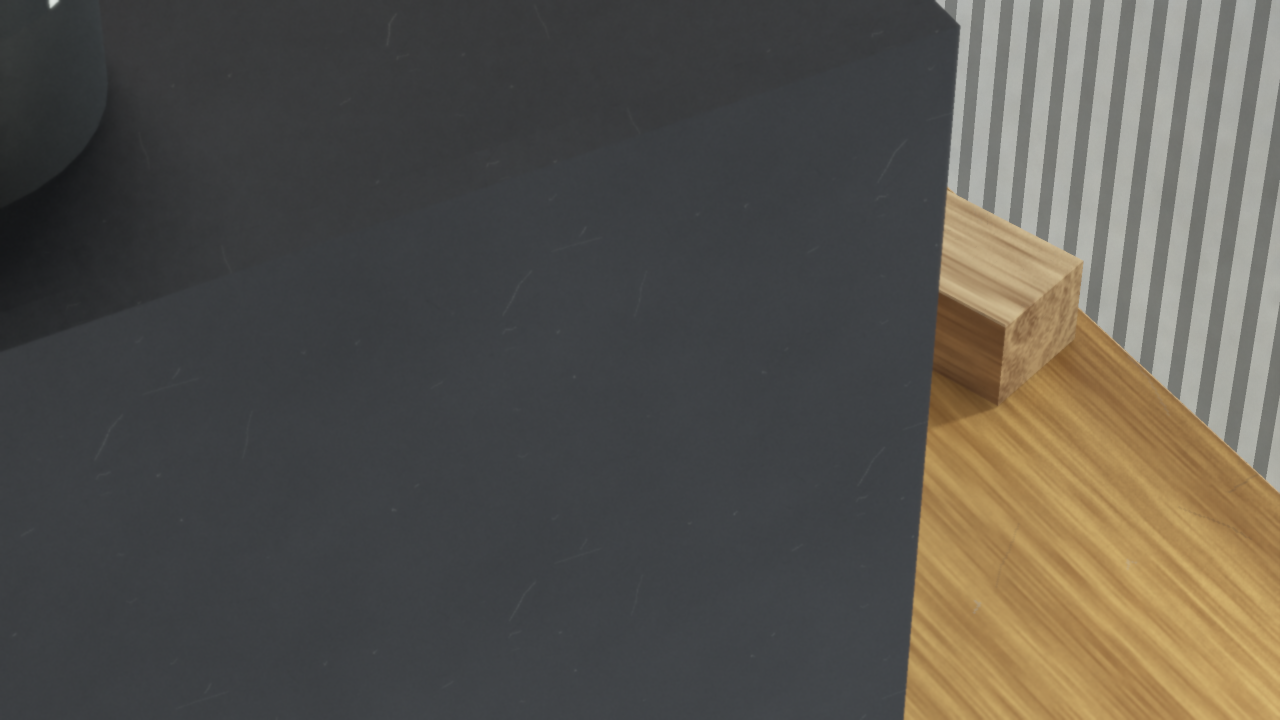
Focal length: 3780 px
Can you tell how far the spot at [1108, 39] is from the camera?
[1] 586 mm
[2] 1797 mm
[3] 1026 mm
[2]
From the camera, how far is the spot at [364, 287]?
[1] 1743 mm
[2] 772 mm
[3] 514 mm
[4] 1160 mm
[2]
Which object lies further away from the lens, the spot at [1200, 179] or the spot at [176, 388]?
[1] the spot at [176, 388]
[2] the spot at [1200, 179]
[2]
Do you think the spot at [912, 650] or the spot at [859, 648] is closer to the camera?
[1] the spot at [912, 650]
[2] the spot at [859, 648]
[2]
how far is it the spot at [9, 293] to the spot at [364, 287]
[1] 144 mm
[2] 73 mm
[3] 286 mm
[2]
I need to know: is the spot at [9, 293] over 320 mm from the camera?
[1] No
[2] Yes
[2]
